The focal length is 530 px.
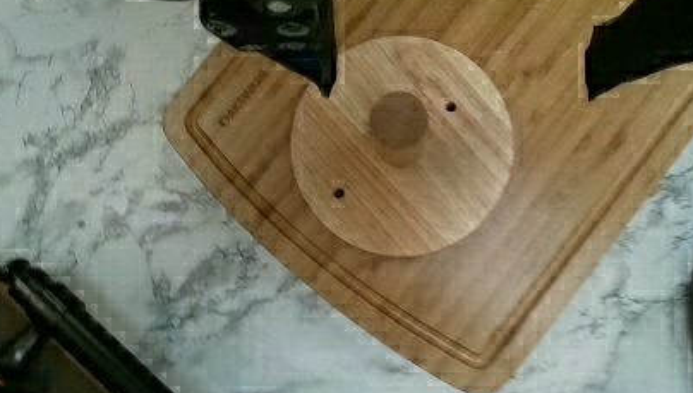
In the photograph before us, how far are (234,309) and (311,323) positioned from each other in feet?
0.19

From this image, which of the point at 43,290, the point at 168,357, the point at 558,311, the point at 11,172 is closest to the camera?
the point at 43,290

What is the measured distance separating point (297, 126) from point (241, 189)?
6.4cm

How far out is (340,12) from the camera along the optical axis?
376 mm

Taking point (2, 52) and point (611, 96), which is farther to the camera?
point (2, 52)

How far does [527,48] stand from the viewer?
0.36 m

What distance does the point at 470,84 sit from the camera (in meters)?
0.34

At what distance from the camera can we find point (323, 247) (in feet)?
1.18

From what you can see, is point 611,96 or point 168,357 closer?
point 611,96

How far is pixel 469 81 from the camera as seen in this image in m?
0.34

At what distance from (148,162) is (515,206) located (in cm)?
26.9

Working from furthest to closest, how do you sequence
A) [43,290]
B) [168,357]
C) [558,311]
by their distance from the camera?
1. [168,357]
2. [558,311]
3. [43,290]

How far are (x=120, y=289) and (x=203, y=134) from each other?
0.427ft

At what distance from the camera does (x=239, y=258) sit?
386 mm

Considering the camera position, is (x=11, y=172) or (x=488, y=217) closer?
(x=488, y=217)

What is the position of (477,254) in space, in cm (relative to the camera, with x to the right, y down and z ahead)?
(8.7, 3.9, 35.0)

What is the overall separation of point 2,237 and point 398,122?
32.8 cm

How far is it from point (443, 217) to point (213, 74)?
193 millimetres

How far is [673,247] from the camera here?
355 millimetres

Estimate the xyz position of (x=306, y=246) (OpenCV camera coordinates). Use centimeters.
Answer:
(-2.7, 3.4, 36.2)

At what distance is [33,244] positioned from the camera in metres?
0.41

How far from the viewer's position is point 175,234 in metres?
0.40

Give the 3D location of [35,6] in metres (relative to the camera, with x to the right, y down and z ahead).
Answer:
(-0.249, -0.152, 0.428)
